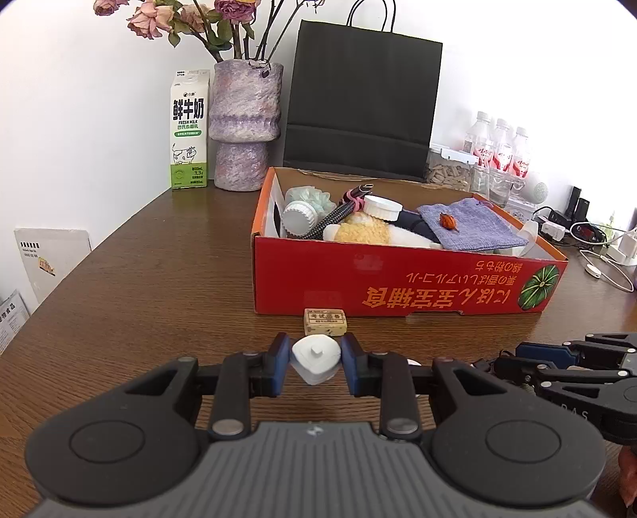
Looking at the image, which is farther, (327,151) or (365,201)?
(327,151)

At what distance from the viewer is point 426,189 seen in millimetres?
422

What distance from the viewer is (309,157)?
19.40 inches

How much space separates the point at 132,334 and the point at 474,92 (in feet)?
2.427

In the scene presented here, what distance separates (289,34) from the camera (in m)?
0.451

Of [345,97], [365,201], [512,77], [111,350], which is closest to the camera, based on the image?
[111,350]

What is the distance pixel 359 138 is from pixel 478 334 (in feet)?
1.234

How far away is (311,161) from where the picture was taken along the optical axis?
19.51 inches

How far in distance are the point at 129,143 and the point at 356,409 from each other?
708mm

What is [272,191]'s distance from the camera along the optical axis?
0.327m

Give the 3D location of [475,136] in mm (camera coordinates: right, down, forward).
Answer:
(342, -278, 526)

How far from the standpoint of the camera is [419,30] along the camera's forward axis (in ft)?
1.477

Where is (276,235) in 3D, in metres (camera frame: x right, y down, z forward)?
(-0.038, -0.030, 0.278)

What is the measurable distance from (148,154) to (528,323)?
76.1 cm

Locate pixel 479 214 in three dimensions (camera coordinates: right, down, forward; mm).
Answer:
(202, -64, 325)

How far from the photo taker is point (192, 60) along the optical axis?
475 millimetres

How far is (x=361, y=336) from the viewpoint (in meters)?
0.228

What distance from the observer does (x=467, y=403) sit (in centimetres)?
6.3

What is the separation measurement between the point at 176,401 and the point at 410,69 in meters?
0.543

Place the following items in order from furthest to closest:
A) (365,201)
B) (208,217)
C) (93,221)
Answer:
(93,221) → (208,217) → (365,201)

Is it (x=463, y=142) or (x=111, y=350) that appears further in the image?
(x=463, y=142)

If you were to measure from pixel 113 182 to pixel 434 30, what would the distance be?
0.825 m

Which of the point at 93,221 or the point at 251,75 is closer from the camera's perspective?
the point at 251,75
